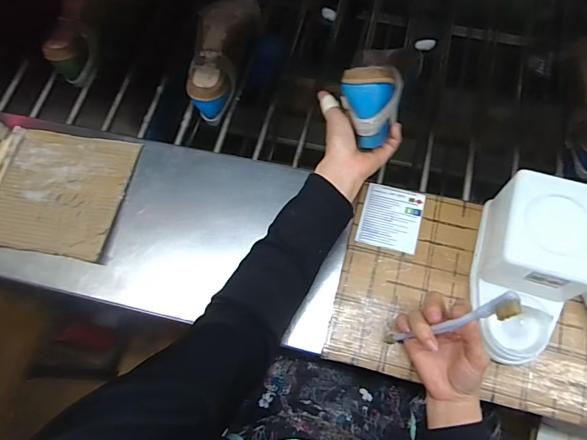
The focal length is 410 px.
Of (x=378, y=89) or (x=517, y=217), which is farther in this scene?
(x=378, y=89)

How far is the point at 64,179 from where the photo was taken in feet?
1.96

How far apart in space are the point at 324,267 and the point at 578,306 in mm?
306

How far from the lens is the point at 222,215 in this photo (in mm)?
558

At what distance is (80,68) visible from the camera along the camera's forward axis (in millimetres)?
725

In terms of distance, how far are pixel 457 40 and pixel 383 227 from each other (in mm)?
588

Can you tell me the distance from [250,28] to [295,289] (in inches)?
18.05

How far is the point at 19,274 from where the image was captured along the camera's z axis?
55.0 centimetres

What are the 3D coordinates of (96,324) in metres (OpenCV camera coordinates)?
(-0.548, 0.295, 1.171)

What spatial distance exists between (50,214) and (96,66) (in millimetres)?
302

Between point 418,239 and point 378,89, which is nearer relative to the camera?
point 378,89

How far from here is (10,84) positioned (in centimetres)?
75.9

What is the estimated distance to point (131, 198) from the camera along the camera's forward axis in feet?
1.91

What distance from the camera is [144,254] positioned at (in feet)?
1.81

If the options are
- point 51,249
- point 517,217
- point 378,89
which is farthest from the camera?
point 51,249

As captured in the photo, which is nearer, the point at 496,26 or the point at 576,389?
the point at 576,389

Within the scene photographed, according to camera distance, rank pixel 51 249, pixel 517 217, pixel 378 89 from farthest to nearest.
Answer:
pixel 51 249
pixel 378 89
pixel 517 217

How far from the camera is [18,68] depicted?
78.0cm

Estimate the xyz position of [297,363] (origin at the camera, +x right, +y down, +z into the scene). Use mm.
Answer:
(7, 192, 535)

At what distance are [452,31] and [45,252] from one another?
2.850 ft

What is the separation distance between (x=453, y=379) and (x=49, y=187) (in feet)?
1.89

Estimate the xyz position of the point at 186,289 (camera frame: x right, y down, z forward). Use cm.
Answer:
(-13.6, 9.1, 53.2)

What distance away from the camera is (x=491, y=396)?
0.43 meters
